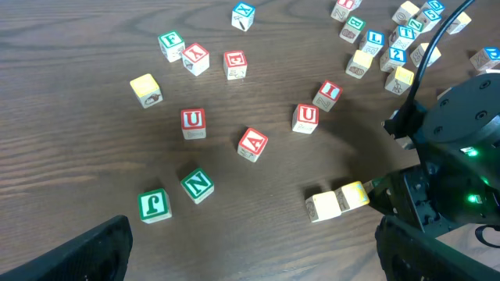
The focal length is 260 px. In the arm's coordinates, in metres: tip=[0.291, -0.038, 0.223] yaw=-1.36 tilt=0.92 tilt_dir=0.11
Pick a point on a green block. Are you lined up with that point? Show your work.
Green block: pixel (197, 183)
Going straight down, the gripper lands at: (224, 254)
Error right in the image ≈ -0.038 m
Error up in the image ≈ 0.075 m
Image right, in the arm's axes = (cos(yaw), sin(yaw)) = (cos(-1.36), sin(-1.36)) = (0.209, -0.978)
Image up, in the arm's axes = (-sin(yaw), cos(yaw)) = (0.978, 0.209)
Move = error right × image right + error up × image up = -0.038 × (0.209, -0.978) + 0.075 × (0.978, 0.209) = (0.065, 0.053) m
New position = tip + move = (0.291, -0.038) + (0.065, 0.053) = (0.356, 0.015) m
Length of the move = √(0.065² + 0.053²) = 0.084 m
Lined up (within 0.02 m)? 0.084 ≥ 0.02, so no
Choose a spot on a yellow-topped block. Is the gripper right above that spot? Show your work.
Yellow-topped block: pixel (144, 85)
Going straight down, the gripper lands at: (224, 254)
Error right in the image ≈ -0.121 m
Error up in the image ≈ 0.208 m
Image right, in the arm's axes = (cos(yaw), sin(yaw)) = (cos(-1.36), sin(-1.36)) = (0.209, -0.978)
Image up, in the arm's axes = (-sin(yaw), cos(yaw)) = (0.978, 0.209)
Move = error right × image right + error up × image up = -0.121 × (0.209, -0.978) + 0.208 × (0.978, 0.209) = (0.178, 0.162) m
New position = tip + move = (0.291, -0.038) + (0.178, 0.162) = (0.469, 0.124) m
Length of the move = √(0.178² + 0.162²) = 0.241 m
Lined up (within 0.02 m)? 0.241 ≥ 0.02, so no
